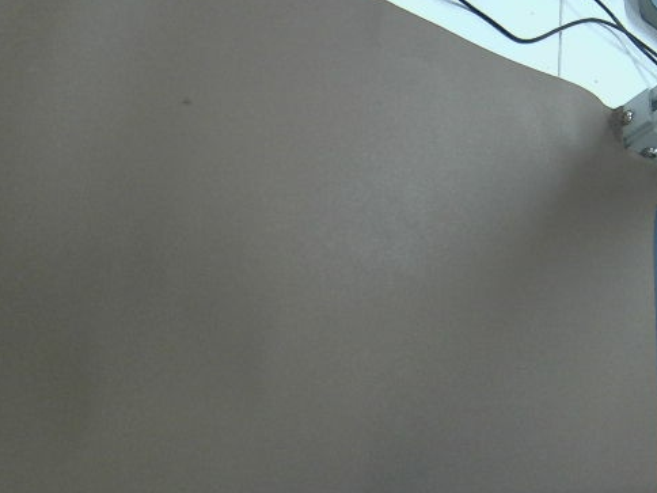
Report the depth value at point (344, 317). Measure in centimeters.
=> Looks like 27.3 centimeters.
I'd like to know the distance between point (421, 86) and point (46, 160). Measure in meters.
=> It comes to 0.193 meters.
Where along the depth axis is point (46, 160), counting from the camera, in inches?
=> Close to 9.8 inches.
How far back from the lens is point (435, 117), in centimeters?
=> Point (435, 117) sits about 33.8 centimeters away.
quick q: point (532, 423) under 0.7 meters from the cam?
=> Yes.
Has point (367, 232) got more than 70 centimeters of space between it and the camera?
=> No.
